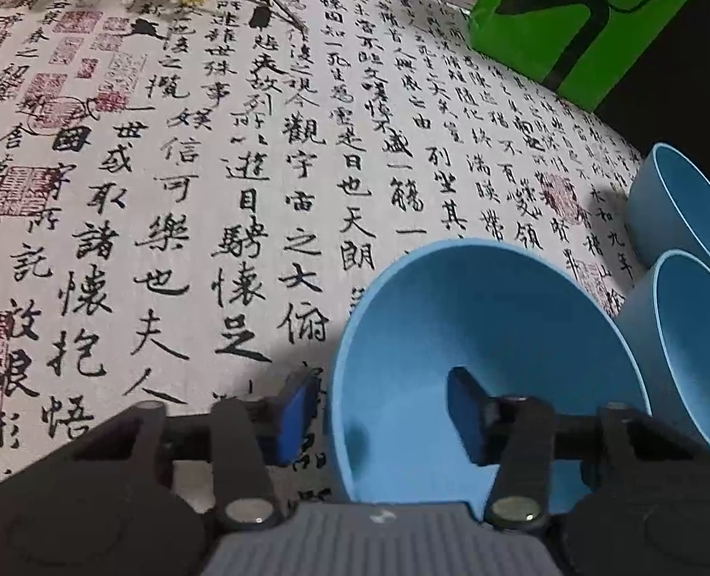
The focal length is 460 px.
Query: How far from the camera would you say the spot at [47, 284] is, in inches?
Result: Maybe 7.3 in.
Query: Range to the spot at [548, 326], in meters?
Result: About 0.200 m from the camera.
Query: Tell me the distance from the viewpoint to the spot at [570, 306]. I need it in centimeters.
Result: About 19.3 cm.
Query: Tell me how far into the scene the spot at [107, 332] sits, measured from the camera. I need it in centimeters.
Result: I'd estimate 18.8 cm.
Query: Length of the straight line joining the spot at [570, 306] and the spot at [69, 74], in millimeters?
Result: approx 339 mm
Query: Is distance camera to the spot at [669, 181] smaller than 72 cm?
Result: Yes.
